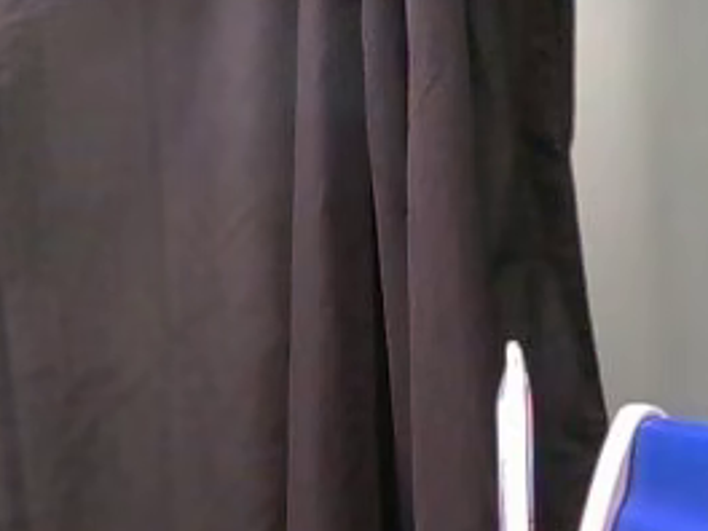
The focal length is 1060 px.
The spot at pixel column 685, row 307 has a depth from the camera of 113.7 centimeters.
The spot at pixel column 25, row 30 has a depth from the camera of 124.0 centimeters.
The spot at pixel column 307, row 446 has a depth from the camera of 103.9 centimeters.
